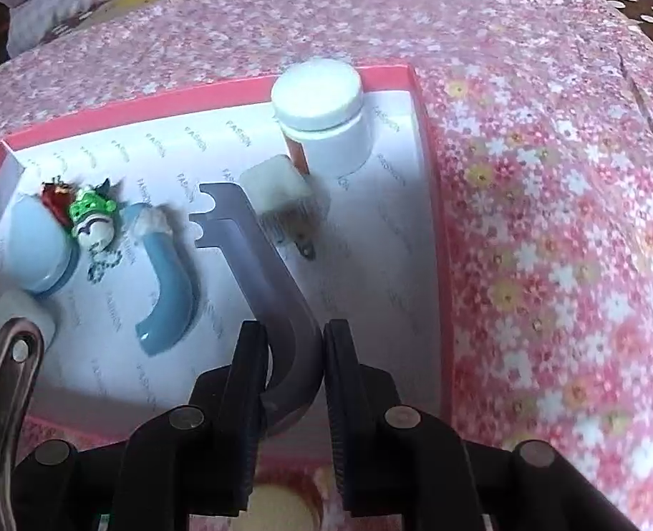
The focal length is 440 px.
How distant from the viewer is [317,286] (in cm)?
18.4

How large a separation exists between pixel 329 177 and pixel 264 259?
9.2 centimetres

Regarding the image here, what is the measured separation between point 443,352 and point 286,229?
0.084 meters

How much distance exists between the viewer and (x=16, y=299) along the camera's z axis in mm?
184

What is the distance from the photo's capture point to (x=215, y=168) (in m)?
0.224

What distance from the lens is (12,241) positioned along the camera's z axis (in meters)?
0.210

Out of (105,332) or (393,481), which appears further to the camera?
(105,332)

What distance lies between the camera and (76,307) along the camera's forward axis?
0.649 ft

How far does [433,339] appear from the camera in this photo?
16.5 cm

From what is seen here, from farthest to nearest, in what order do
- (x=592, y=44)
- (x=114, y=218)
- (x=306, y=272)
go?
(x=592, y=44) → (x=114, y=218) → (x=306, y=272)

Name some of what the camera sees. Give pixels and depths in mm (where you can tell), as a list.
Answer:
- white plug (279,186): 180 mm
- white jar (322,116): 175 mm
- pink box (430,198)

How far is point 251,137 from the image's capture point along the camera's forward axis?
230 millimetres

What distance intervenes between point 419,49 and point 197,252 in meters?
0.220

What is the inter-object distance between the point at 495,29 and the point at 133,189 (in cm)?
29.8

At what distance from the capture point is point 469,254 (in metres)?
0.177

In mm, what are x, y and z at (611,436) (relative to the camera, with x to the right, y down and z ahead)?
(104, 65, 128)

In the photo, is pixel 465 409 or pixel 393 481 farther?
pixel 465 409

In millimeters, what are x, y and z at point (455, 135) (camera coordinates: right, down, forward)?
(65, -63, 207)
